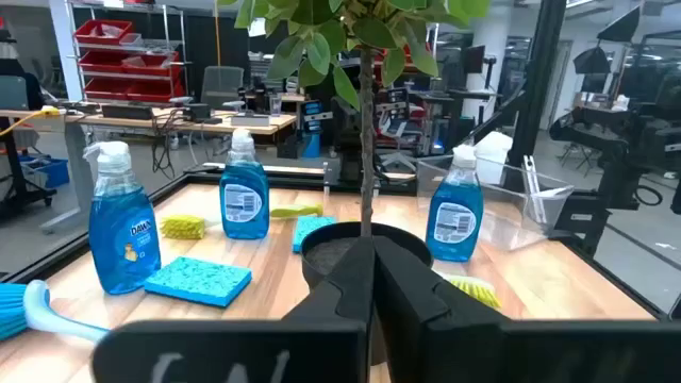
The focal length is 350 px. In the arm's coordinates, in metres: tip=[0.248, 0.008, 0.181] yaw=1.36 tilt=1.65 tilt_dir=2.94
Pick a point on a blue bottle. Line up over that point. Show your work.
Blue bottle: pixel (454, 214)
Going straight down, the gripper lands: below the picture
Gap right in the picture ≈ 0.151 m
Gap up in the picture ≈ 0.355 m
Picture right, in the arm's axes = (cos(yaw), sin(yaw)) = (cos(1.36), sin(1.36)) = (0.209, 0.978)
Picture up, in the arm's axes = (-sin(yaw), cos(yaw)) = (-0.978, 0.209)
Move = gap right * picture right + gap up * picture up = 0.151 * (0.209, 0.978) + 0.355 * (-0.978, 0.209) = (-0.316, 0.222) m
Target = tip + move = (0.248, 0.008) + (-0.316, 0.222) = (-0.068, 0.230) m
Distance to move = sqrt((-0.316)^2 + 0.222^2) = 0.386 m
Lined up to begin with (within 0.02 m)? 0.386 >= 0.02, so no
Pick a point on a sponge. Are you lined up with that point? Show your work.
Sponge: pixel (197, 281)
Going straight down, the gripper lands: below the picture
Gap right in the picture ≈ -0.167 m
Gap up in the picture ≈ 0.252 m
Picture right, in the arm's axes = (cos(yaw), sin(yaw)) = (cos(1.36), sin(1.36)) = (0.209, 0.978)
Picture up, in the arm's axes = (-sin(yaw), cos(yaw)) = (-0.978, 0.209)
Move = gap right * picture right + gap up * picture up = -0.167 * (0.209, 0.978) + 0.252 * (-0.978, 0.209) = (-0.281, -0.111) m
Target = tip + move = (0.248, 0.008) + (-0.281, -0.111) = (-0.033, -0.103) m
Distance to move = sqrt((-0.281)^2 + (-0.111)^2) = 0.302 m
Lined up (within 0.02 m)? 0.302 >= 0.02, so no
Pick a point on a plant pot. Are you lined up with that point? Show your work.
Plant pot: pixel (342, 232)
Going straight down, the gripper lands: below the picture
Gap right in the picture ≈ -0.006 m
Gap up in the picture ≈ 0.241 m
Picture right, in the arm's axes = (cos(yaw), sin(yaw)) = (cos(1.36), sin(1.36)) = (0.209, 0.978)
Picture up, in the arm's axes = (-sin(yaw), cos(yaw)) = (-0.978, 0.209)
Move = gap right * picture right + gap up * picture up = -0.006 * (0.209, 0.978) + 0.241 * (-0.978, 0.209) = (-0.237, 0.045) m
Target = tip + move = (0.248, 0.008) + (-0.237, 0.045) = (0.011, 0.053) m
Distance to move = sqrt((-0.237)^2 + 0.045^2) = 0.241 m
Lined up (within 0.02 m)? 0.241 >= 0.02, so no
